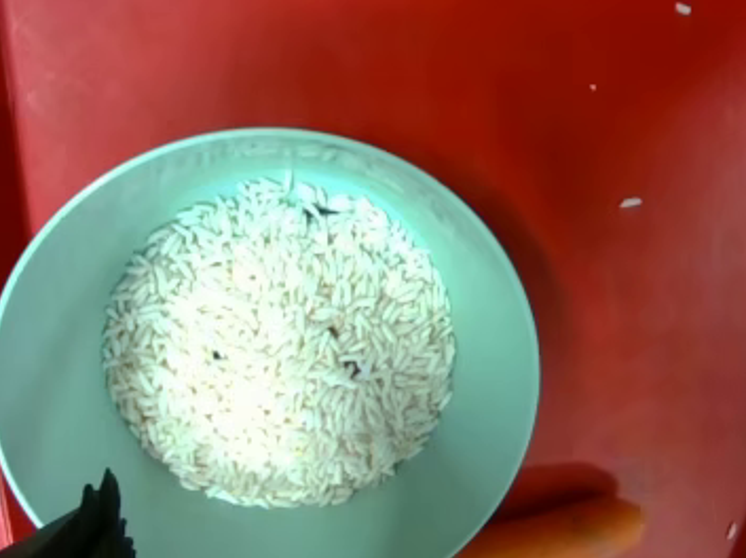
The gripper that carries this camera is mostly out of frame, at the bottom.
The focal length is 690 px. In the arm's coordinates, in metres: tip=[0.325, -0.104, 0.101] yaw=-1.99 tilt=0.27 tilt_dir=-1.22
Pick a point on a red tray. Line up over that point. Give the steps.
Red tray: pixel (476, 41)
Going straight down, the gripper lands at: (364, 329)
Error right in the picture ≈ 0.033 m
Error up in the picture ≈ 0.077 m
Picture right, in the arm's axes = (cos(yaw), sin(yaw)) = (cos(-1.99), sin(-1.99)) = (-0.407, -0.913)
Picture up, in the arm's axes = (-sin(yaw), cos(yaw)) = (0.913, -0.407)
Move = error right × picture right + error up × picture up = 0.033 × (-0.407, -0.913) + 0.077 × (0.913, -0.407) = (0.057, -0.061) m
Target = tip + move = (0.325, -0.104) + (0.057, -0.061) = (0.382, -0.165) m
Distance to move = √(0.057² + (-0.061)²) = 0.083 m
Lined up before the move (within 0.02 m)? 0.083 ≥ 0.02, so no
